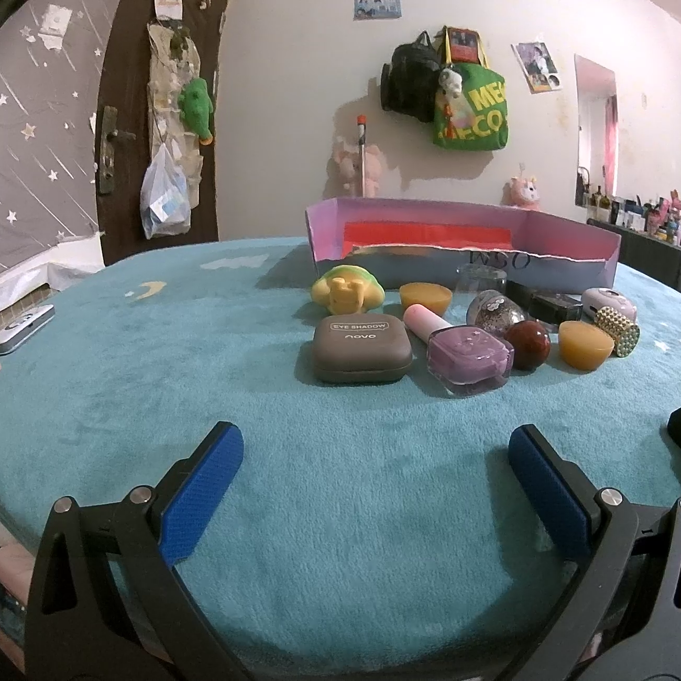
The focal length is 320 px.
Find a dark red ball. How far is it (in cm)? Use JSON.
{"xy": [529, 338], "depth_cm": 15.4}
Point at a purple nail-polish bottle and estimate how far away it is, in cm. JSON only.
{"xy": [469, 357], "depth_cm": 14.1}
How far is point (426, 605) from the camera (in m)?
0.060
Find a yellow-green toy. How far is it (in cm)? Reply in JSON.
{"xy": [347, 291], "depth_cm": 19.8}
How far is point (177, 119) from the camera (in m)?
0.790
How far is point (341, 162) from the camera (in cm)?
120.0
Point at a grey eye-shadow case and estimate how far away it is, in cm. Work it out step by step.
Pixel: (361, 354)
Edge pixels: (310, 349), (411, 347)
Apparent span = √((411 - 310)² + (349 - 347)²) = 101 px
Real span ≈ 4.8 cm
Distance from the camera = focal length × real span / apparent span = 320 × 4.8 / 101 = 15.2 cm
